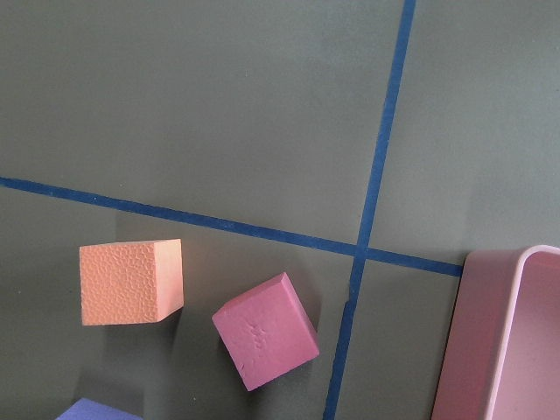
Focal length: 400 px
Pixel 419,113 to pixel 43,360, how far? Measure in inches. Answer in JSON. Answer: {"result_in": 16.0}
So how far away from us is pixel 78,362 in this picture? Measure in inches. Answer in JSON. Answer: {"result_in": 14.5}
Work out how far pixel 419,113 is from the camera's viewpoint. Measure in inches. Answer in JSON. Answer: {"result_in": 13.9}
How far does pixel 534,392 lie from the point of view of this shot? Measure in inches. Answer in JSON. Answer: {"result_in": 13.4}
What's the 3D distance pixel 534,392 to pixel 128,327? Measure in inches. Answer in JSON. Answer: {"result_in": 14.0}
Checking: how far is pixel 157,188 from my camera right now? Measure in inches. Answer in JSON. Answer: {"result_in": 14.4}
